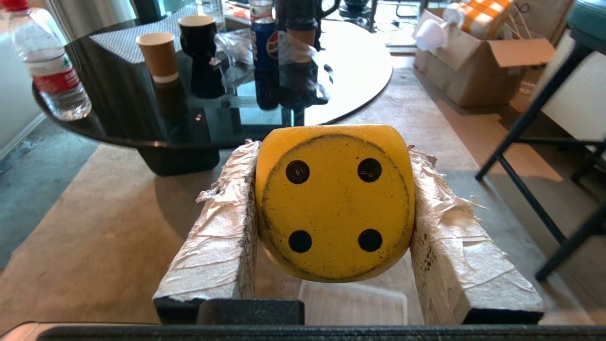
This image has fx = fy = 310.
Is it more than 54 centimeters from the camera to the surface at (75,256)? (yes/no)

yes

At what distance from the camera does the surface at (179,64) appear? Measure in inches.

31.8 inches

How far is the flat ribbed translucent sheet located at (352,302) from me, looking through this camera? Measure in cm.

78.1 centimeters

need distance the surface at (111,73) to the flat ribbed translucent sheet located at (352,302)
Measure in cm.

83.7 centimeters

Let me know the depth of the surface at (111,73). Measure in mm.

758 millimeters

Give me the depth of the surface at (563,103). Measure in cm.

127.4 centimeters

